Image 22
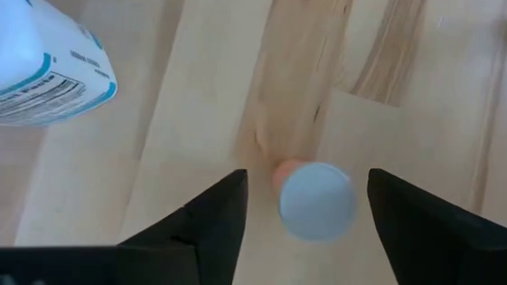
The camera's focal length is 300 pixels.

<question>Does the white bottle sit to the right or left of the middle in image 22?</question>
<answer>Left</answer>
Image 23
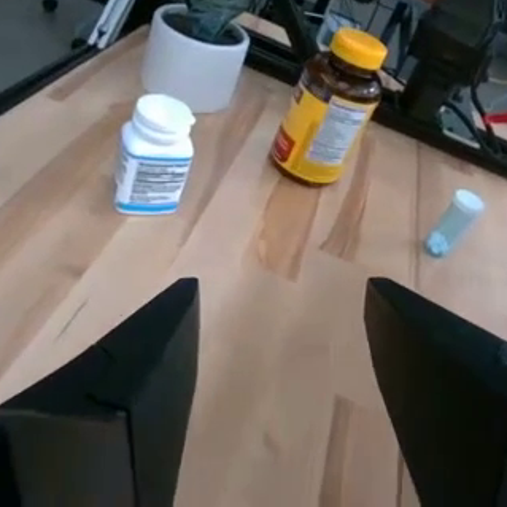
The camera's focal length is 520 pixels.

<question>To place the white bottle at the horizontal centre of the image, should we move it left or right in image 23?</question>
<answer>Right</answer>
